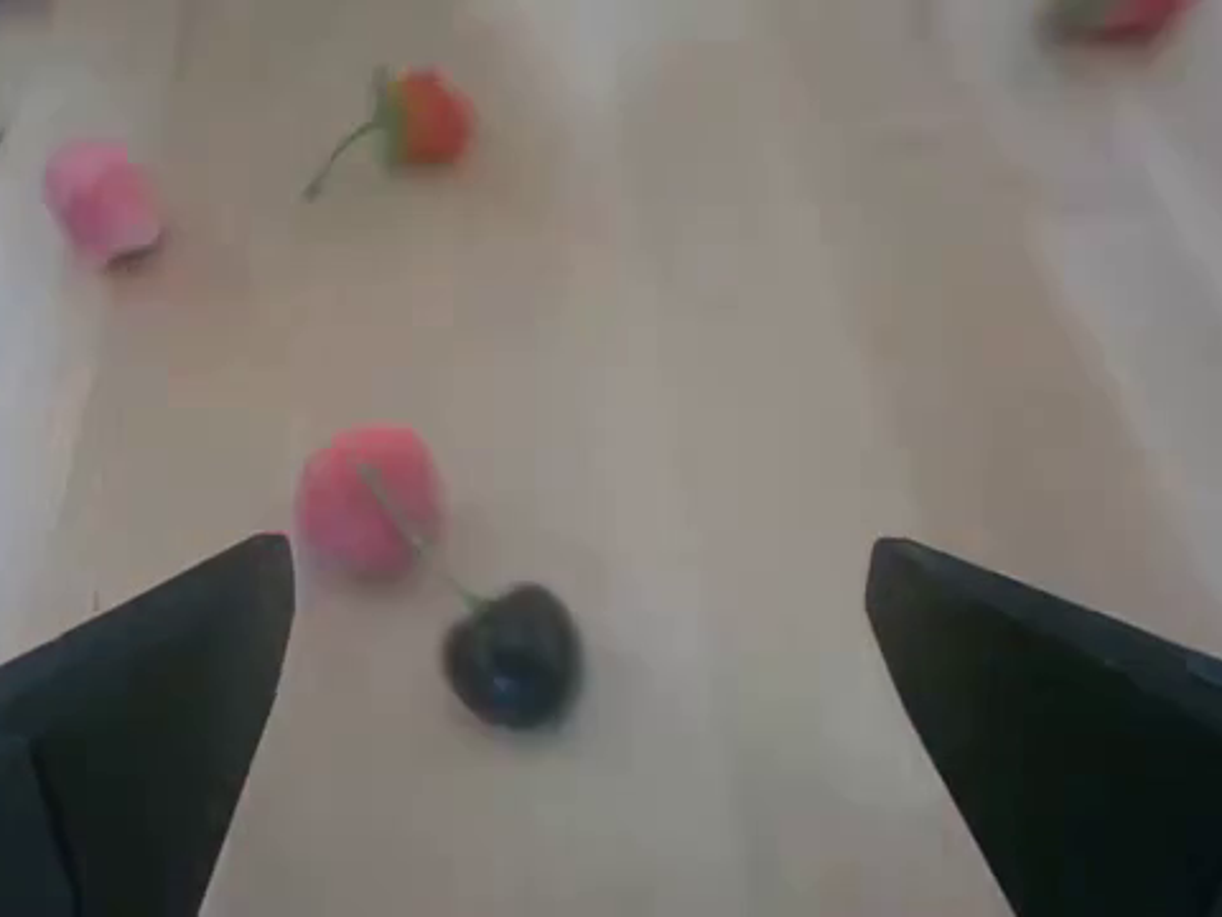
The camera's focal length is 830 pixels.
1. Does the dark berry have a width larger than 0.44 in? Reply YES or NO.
YES.
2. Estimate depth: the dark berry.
5.7 in.
